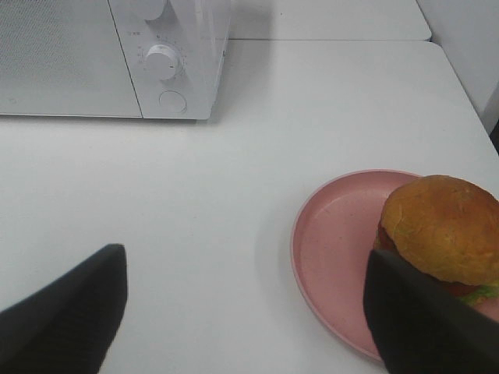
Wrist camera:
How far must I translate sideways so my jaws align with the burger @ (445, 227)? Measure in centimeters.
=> 14.2 centimeters right
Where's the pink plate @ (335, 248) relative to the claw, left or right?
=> right
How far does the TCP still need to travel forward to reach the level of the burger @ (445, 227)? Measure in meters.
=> 0.143 meters
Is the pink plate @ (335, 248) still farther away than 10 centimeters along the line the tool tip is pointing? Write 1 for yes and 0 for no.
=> 1
